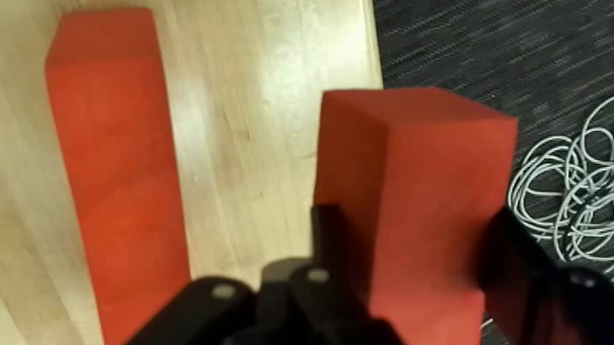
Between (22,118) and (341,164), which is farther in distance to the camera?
(22,118)

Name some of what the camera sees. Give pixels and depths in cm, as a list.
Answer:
- red block [429,213]: 14.9 cm

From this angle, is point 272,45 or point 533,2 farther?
point 533,2

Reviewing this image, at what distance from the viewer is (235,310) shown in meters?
0.111

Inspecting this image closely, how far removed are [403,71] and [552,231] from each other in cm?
71.0

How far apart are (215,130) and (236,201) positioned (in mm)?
40

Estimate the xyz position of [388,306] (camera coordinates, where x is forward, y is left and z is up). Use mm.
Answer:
(154, -20, -34)

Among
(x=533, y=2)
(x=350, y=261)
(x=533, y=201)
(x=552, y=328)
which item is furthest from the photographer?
(x=533, y=201)

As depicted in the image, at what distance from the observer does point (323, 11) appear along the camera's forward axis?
27.7 centimetres

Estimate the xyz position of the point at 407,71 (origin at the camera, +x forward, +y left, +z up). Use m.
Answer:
(1.403, -0.227, 0.230)

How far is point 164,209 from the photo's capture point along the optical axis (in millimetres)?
216

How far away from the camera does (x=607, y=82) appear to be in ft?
5.149

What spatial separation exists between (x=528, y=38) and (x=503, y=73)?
0.097m

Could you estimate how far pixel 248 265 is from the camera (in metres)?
0.329

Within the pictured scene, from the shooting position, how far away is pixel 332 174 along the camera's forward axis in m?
0.167

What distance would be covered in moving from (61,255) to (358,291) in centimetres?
19.6

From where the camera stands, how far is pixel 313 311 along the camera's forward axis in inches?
4.36

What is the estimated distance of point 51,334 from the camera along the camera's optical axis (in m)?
0.319
